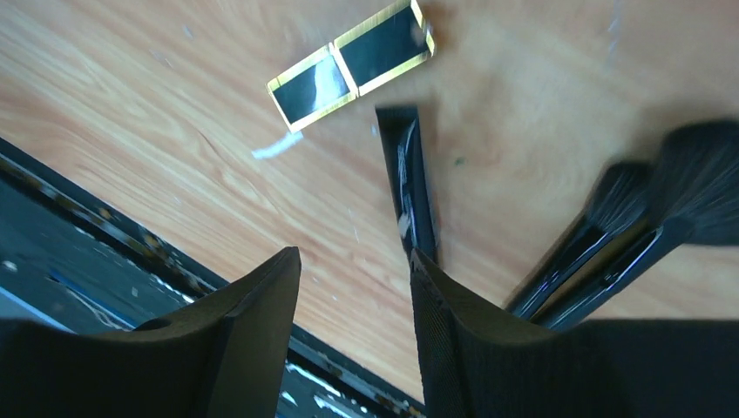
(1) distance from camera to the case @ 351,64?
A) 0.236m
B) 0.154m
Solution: B) 0.154m
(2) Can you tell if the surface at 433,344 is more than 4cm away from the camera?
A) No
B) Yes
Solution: B) Yes
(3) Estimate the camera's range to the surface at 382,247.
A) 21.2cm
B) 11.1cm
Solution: A) 21.2cm
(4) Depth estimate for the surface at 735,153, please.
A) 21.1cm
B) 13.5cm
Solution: B) 13.5cm
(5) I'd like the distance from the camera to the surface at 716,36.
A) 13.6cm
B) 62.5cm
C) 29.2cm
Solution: A) 13.6cm
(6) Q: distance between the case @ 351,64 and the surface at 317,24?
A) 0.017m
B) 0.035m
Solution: B) 0.035m
